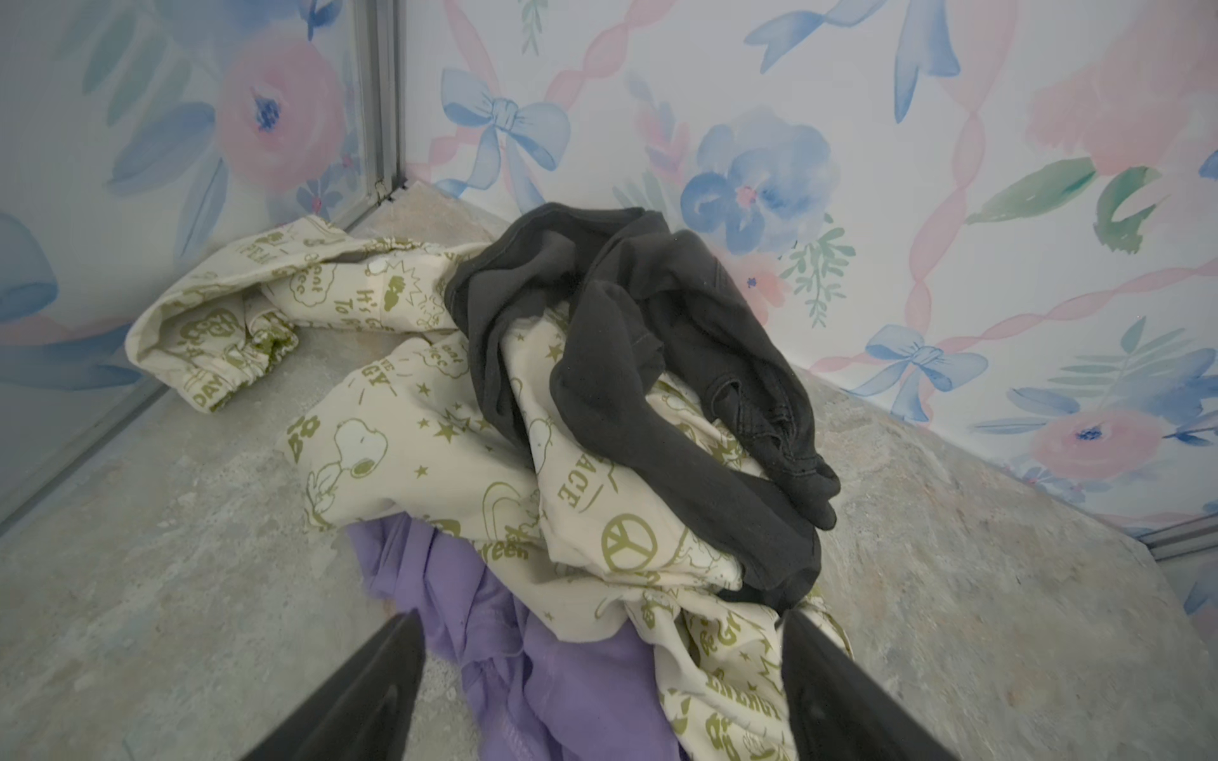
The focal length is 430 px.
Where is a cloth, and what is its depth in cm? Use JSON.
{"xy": [657, 302], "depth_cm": 35.9}
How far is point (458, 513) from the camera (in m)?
0.24
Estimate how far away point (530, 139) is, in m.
0.46
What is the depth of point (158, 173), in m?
0.28
